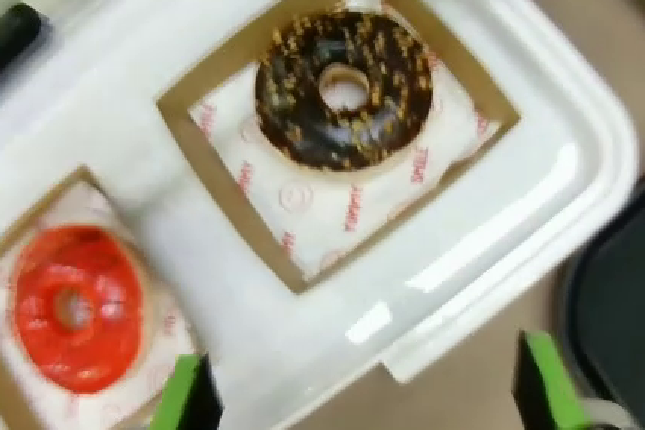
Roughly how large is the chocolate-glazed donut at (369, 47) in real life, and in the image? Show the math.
Real size ≈ 8.9 cm
Edges: (255, 91), (431, 91)
Size in pixels = 431 - 255 = 176 px
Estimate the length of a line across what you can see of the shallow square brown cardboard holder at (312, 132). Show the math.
Real size ≈ 15.3 cm
Edges: (220, 207), (445, 26)
Size in pixels = √((445 - 220)² + (207 - 26)²) = 289 px
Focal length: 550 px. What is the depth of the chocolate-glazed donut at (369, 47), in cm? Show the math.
Depth = focal length × real size / size in pixels = 550 × 8.9 / 176 = 27.8 cm
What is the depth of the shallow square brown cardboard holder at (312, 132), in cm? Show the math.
Depth = focal length × real size / size in pixels = 550 × 15.3 / 289 = 29.1 cm
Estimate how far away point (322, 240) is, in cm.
29.2
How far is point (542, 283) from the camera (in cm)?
27.8
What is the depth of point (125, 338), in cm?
26.7
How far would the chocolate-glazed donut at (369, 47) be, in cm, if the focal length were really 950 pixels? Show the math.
Depth = focal length × real size / size in pixels = 950 × 8.9 / 176 = 48.0 cm
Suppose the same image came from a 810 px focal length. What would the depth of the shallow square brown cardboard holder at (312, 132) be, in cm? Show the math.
Depth = focal length × real size / size in pixels = 810 × 15.3 / 289 = 42.9 cm
